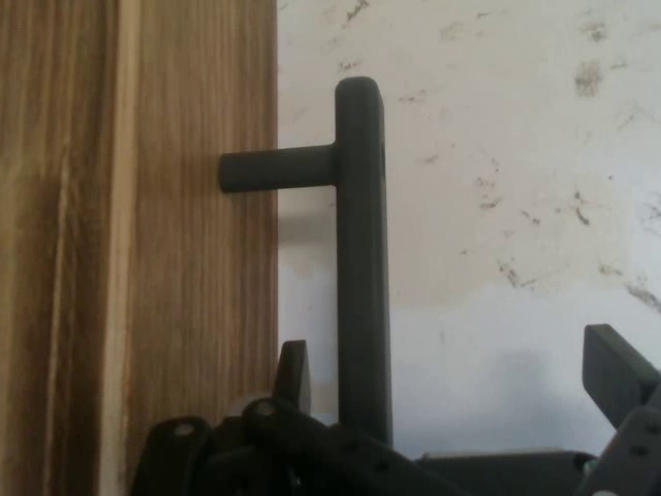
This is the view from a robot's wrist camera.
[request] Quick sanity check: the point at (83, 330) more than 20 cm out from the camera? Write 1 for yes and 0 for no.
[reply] 0
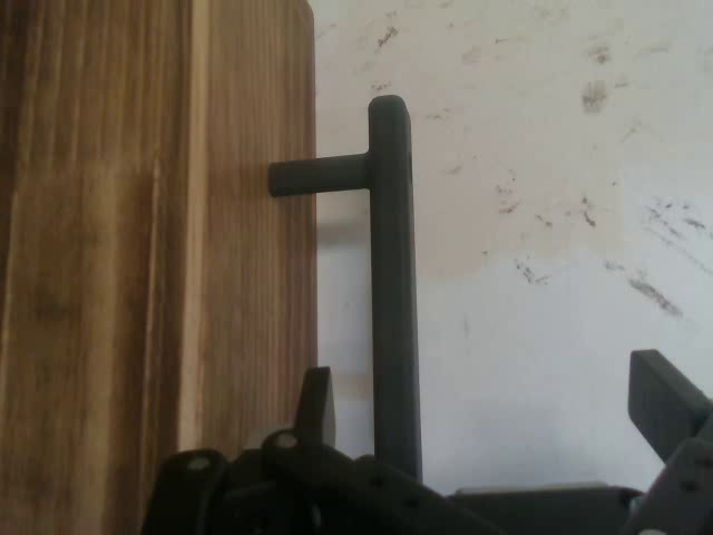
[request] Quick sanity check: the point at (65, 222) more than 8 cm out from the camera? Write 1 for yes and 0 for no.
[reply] 1
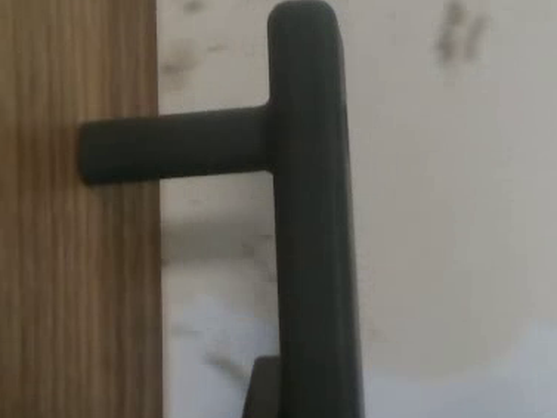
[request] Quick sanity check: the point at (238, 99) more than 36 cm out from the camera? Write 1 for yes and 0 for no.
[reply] 0
